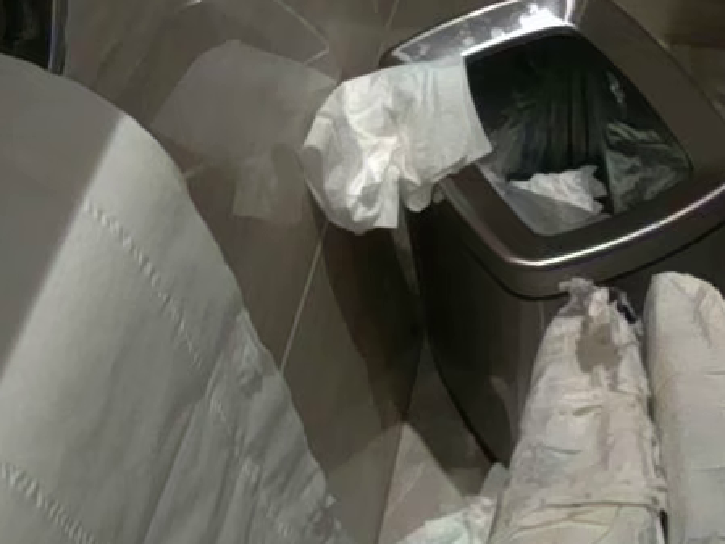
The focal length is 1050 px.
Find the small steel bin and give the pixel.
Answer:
(570,200)

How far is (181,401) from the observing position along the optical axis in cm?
24.3

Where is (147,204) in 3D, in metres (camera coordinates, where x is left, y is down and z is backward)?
(0.043, -0.013, -0.226)

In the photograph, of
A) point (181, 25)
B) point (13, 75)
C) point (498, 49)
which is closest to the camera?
point (13, 75)

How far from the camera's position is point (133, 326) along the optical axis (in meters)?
0.22

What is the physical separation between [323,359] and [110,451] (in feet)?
1.44

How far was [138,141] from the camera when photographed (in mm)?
225

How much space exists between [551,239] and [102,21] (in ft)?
0.96

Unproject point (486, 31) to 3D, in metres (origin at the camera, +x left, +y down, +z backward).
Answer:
(-0.084, -0.158, -0.706)

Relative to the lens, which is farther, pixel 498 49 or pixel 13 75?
pixel 498 49

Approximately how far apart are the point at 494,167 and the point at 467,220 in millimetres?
184

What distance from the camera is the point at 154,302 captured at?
0.23m

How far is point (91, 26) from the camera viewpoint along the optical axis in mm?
374

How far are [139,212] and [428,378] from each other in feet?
2.21

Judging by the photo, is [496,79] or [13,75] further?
[496,79]

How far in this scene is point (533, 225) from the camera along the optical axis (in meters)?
0.64

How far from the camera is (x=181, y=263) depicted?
0.24 m

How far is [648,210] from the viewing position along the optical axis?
58.0 cm
